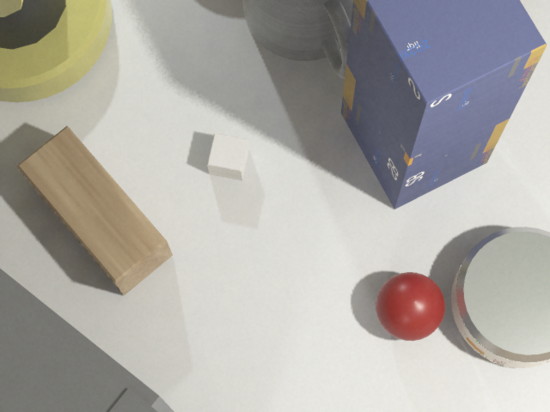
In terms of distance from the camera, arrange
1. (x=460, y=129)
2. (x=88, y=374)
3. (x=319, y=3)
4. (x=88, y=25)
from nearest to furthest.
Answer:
(x=88, y=374)
(x=460, y=129)
(x=319, y=3)
(x=88, y=25)

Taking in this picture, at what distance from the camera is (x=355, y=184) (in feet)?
2.74

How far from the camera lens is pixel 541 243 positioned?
786mm

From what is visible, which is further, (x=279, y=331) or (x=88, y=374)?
(x=279, y=331)

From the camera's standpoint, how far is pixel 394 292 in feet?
2.54

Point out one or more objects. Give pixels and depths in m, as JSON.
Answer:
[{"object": "mug", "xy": [302, 28], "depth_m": 0.803}, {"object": "block", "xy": [228, 156], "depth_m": 0.817}]

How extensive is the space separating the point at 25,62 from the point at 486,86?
32.0 cm

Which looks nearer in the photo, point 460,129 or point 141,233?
point 460,129

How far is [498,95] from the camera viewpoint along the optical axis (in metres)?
0.68

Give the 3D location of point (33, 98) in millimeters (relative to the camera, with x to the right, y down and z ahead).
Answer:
(-160, -72, 843)

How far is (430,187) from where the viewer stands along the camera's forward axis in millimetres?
819

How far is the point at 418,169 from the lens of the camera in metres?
0.75

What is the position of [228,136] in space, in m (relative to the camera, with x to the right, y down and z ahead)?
(-0.030, -0.045, 0.820)

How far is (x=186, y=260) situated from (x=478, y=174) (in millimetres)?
199

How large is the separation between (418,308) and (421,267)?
55mm

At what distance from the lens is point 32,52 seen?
2.701 ft

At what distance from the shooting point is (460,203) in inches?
32.65

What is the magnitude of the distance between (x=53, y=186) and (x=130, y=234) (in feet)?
0.19
